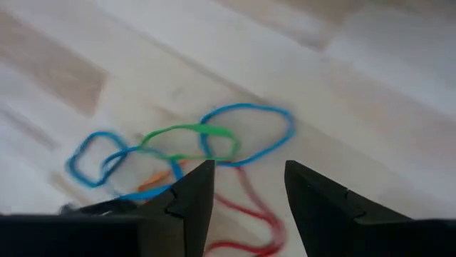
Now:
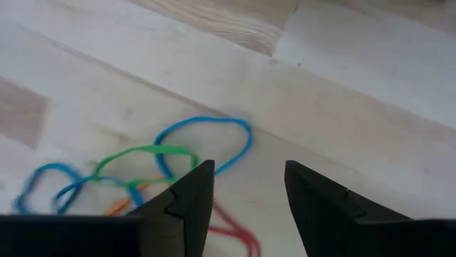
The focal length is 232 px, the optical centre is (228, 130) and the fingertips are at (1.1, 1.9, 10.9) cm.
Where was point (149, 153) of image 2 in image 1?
[193, 131]
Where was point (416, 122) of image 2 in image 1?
out of view
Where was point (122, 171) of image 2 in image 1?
[166, 145]
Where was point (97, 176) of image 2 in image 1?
[142, 148]
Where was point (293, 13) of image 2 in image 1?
[352, 14]
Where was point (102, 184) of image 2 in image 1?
[146, 155]
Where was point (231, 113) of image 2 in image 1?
[275, 103]
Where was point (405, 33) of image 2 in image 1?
out of view
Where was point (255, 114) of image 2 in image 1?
[298, 106]
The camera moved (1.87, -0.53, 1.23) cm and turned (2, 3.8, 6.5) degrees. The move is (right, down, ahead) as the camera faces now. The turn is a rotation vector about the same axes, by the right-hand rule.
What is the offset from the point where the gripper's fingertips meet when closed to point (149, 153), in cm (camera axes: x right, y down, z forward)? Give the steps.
Same point in image 1: (193, 131)
Lens distortion: small
Without the rotation = (193, 131) rotated by (-2, -3.8, -6.5) degrees = (178, 144)
Shift in x = 178 - 149 = 29 px
Pixels from centre = 178 - 228 = -50 px
Depth = (focal length * move right - pixels from centre * move ahead) / shift = (232 * 1.87 - (-50) * 1.23) / 29 = (433.84 - (-61.5)) / 29 = 495.34 / 29 = 17.1 cm
Right of the camera = (x - centre x) * depth / focal length = (149 - 228) * 17.1 / 232 = -5.8 cm
Down from the camera = (y - centre y) * depth / focal length = (153 - 130) * 17.1 / 232 = 1.7 cm
Offset = (right, down, depth) - fingertips = (-5.8, 1.7, 17.1) - (1.1, 1.9, 10.9) = (-6.9, -0.2, 6.2) cm
Between the fingers? no
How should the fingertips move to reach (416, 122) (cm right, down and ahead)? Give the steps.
Same point in image 1: out of view, so can't triangulate
Depth ~ 13.3 cm
Right of the camera = (x - centre x) * depth / focal length = (416 - 228) * 13.3 / 232 = 10.8 cm
Down from the camera = (y - centre y) * depth / focal length = (122 - 130) * 13.3 / 232 = -0.5 cm
Offset = (right, down, depth) - fingertips = (10.8, -0.5, 13.3) - (1.1, 1.9, 10.9) = (9.7, -2.4, 2.4) cm
Between the fingers? no
